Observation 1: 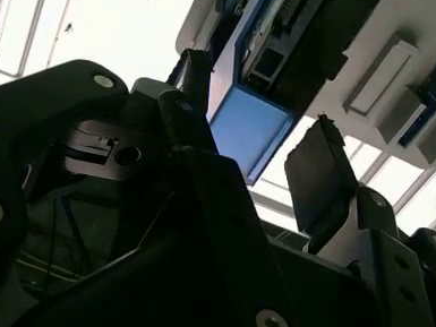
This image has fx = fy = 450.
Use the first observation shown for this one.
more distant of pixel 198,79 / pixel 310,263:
Pixel 198,79
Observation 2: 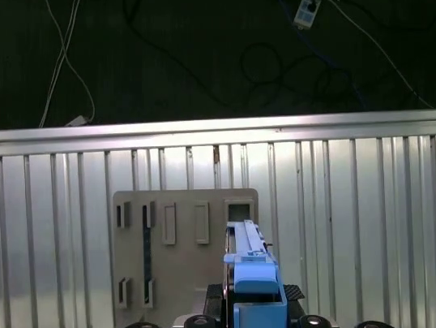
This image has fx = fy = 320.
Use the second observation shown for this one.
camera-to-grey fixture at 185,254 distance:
456 mm
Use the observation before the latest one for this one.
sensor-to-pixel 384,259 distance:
92 mm
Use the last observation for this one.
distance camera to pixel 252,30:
1316 mm
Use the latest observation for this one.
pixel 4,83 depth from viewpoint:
1345 mm
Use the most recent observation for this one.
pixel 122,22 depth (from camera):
1339 mm
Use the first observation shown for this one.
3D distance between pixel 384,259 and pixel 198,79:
73 mm
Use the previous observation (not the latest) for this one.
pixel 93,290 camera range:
68 mm
